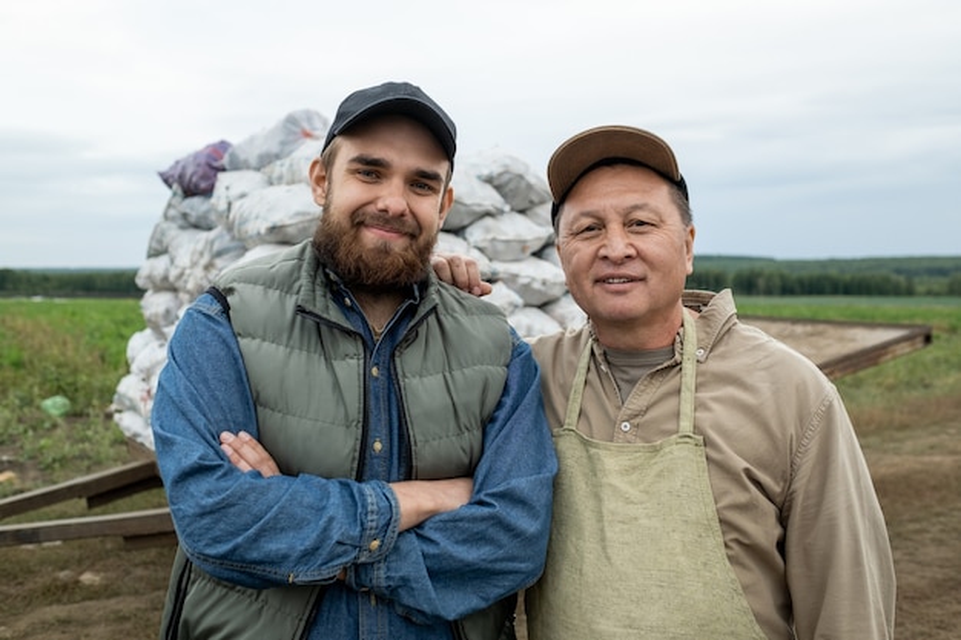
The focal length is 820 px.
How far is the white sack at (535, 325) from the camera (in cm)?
422.5
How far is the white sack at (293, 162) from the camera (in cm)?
416.8
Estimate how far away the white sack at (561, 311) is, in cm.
452.0
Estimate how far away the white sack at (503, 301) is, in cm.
406.8
